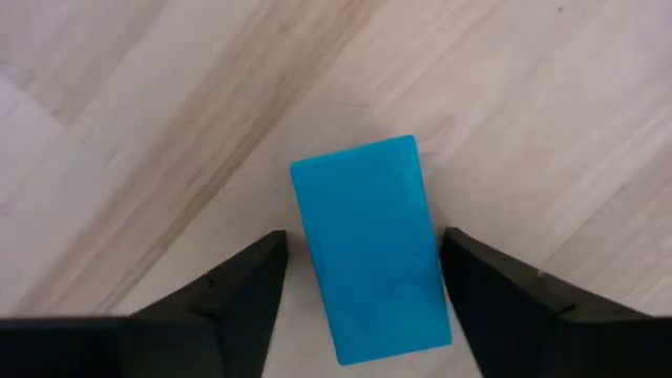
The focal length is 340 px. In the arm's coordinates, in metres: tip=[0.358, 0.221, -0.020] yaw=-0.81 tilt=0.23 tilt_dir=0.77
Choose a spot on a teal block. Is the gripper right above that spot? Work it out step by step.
Teal block: pixel (366, 247)
Going straight down, the gripper lands at: (367, 244)
Error right in the picture ≈ -0.003 m
Error up in the picture ≈ 0.007 m
Picture right, in the arm's axes = (cos(yaw), sin(yaw)) = (cos(-0.81), sin(-0.81)) = (0.689, -0.724)
Picture up, in the arm's axes = (-sin(yaw), cos(yaw)) = (0.724, 0.689)
Move = error right · picture right + error up · picture up = -0.003 · (0.689, -0.724) + 0.007 · (0.724, 0.689) = (0.003, 0.007) m
New position = tip + move = (0.358, 0.221) + (0.003, 0.007) = (0.361, 0.228) m
Length of the move = √(0.003² + 0.007²) = 0.008 m
Lined up (within 0.02 m)? 0.008 < 0.02, so yes
